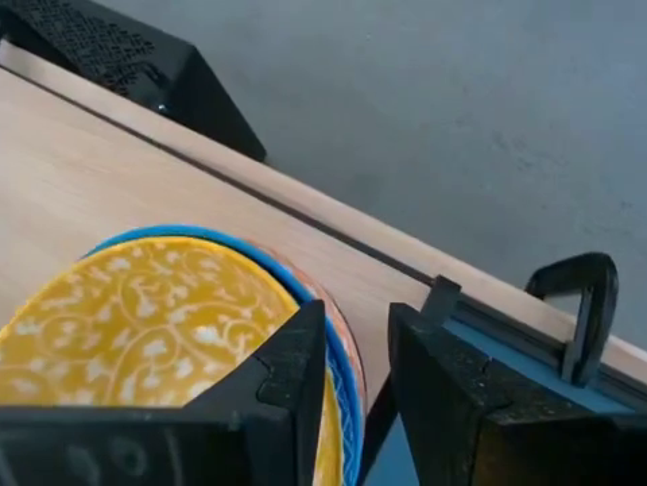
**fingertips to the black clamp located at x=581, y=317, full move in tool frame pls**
right by 7.2 inches / down by 4.1 inches / forward by 7.0 inches

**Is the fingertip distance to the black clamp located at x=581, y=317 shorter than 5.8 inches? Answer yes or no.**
no

